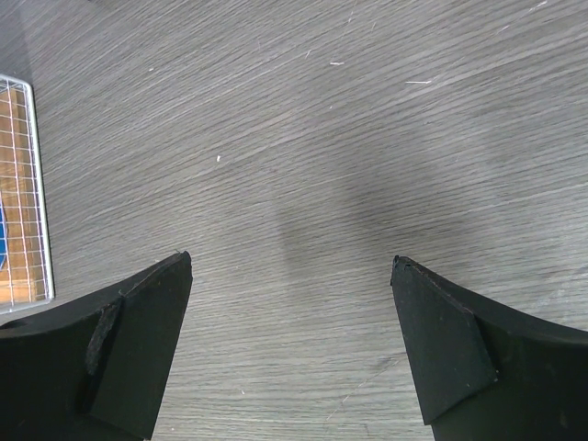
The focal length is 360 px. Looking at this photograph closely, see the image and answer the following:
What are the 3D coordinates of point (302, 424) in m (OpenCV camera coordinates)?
(0.004, 0.125, 0.219)

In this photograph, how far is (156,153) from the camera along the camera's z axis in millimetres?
262

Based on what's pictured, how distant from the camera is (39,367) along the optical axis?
0.209 ft

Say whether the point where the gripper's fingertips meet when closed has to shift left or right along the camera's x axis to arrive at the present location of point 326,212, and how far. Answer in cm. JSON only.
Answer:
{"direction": "right", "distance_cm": 2.1}

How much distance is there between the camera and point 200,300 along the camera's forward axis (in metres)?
0.250

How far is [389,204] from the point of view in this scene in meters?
0.193

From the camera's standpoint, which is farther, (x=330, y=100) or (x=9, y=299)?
(x=9, y=299)

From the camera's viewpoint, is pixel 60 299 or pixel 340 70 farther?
pixel 60 299

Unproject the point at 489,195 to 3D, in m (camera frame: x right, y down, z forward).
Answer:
(0.093, -0.012, 0.172)

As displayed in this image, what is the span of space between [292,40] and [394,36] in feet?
0.198

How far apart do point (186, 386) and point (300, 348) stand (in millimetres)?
101

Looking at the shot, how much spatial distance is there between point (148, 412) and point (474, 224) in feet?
0.522

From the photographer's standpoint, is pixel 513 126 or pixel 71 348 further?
pixel 513 126

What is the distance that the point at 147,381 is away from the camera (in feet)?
0.354

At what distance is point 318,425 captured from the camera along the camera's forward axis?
214 millimetres

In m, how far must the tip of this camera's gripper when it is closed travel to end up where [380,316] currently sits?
0.077

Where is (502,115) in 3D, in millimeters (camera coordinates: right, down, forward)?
(98, -50, 169)

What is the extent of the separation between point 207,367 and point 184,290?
133mm

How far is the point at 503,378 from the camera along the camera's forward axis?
0.224 feet

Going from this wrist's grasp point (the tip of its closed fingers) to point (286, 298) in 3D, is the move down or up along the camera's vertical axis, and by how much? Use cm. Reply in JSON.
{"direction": "down", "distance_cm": 3.0}

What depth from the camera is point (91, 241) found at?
296mm

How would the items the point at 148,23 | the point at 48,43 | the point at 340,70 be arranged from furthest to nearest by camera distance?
the point at 48,43, the point at 148,23, the point at 340,70

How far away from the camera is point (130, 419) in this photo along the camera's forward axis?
0.321 feet

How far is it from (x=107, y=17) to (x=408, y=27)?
9.20 inches

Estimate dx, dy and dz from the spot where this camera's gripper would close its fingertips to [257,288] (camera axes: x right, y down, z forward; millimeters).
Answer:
(-21, 25, 80)

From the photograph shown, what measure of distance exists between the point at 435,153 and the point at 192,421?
0.791 feet

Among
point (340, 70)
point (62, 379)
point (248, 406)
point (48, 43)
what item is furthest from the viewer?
point (48, 43)
